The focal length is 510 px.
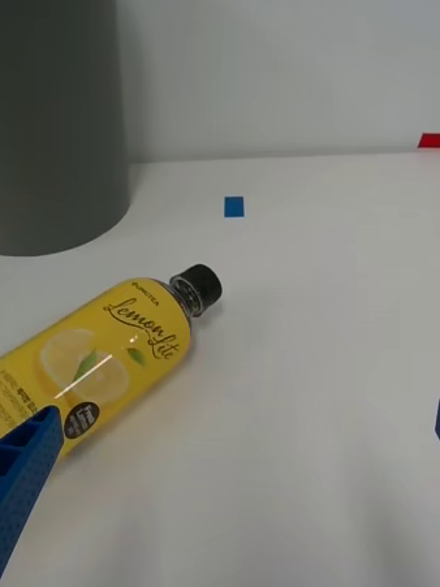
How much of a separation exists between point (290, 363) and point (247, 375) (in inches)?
1.20

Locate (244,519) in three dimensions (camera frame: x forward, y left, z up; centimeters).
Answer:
(26.9, -1.3, -11.7)

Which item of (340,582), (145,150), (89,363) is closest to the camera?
(340,582)

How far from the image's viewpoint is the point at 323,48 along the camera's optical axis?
0.509 meters

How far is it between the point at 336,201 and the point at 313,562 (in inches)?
13.53

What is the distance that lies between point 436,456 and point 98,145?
1.104 feet

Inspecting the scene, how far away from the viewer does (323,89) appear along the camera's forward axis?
53.8cm

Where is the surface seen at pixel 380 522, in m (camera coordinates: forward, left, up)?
(0.263, -0.083, -0.118)

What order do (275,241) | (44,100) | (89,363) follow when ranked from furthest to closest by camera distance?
1. (275,241)
2. (44,100)
3. (89,363)

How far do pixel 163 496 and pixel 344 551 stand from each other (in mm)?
97

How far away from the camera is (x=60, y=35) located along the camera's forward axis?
1.122 feet

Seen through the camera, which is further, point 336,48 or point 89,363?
point 336,48

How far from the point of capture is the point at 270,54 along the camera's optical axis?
0.512 metres

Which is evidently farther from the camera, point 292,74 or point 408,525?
point 292,74

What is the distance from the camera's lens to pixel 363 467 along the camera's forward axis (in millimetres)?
286

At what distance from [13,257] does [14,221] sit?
4.1 centimetres

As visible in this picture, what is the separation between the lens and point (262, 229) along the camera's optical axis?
468 millimetres

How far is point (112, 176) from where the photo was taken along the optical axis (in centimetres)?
45.6

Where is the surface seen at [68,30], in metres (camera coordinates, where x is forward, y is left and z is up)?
(0.345, 0.103, 0.180)

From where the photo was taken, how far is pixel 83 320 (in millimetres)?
295

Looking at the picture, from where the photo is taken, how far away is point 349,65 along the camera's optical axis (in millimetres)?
521

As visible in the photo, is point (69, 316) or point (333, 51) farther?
point (333, 51)

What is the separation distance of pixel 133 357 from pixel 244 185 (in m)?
0.290
